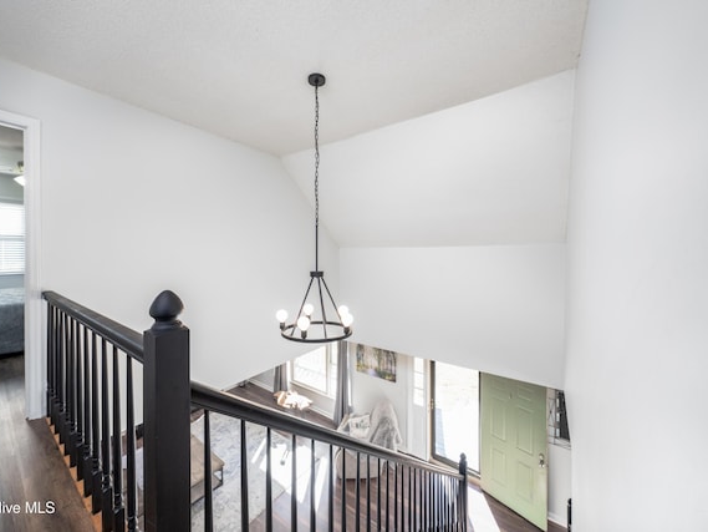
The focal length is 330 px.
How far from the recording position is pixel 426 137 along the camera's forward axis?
3166 millimetres

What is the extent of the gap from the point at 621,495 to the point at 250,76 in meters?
2.89

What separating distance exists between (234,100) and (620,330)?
113 inches

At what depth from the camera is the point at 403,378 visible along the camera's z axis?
20.1ft

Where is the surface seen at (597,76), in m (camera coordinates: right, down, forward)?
(1.07, -0.83, 1.49)

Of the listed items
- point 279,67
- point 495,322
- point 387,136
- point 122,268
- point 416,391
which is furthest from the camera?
point 416,391

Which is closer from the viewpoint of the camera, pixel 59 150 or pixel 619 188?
pixel 619 188

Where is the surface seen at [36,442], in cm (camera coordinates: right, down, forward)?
(-185, 103, 182)

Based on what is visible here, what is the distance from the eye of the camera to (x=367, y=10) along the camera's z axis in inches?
68.7

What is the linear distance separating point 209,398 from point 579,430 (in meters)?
2.43

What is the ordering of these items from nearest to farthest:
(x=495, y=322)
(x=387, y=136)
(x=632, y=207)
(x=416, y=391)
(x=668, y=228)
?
(x=668, y=228) → (x=632, y=207) → (x=387, y=136) → (x=495, y=322) → (x=416, y=391)

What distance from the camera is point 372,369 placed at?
21.1ft

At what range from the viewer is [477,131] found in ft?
9.65

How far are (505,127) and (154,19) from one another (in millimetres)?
2621

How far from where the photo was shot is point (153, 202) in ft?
9.32

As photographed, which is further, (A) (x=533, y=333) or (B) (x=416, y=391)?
(B) (x=416, y=391)

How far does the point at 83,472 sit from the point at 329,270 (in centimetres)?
383

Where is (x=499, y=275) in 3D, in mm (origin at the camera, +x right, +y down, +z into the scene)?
(1715, 119, 3955)

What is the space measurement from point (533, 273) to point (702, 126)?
3489 mm

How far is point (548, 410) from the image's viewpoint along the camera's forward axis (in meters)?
4.86

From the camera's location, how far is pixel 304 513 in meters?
4.02

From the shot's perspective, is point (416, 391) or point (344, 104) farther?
point (416, 391)

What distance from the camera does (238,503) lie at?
4.34 meters
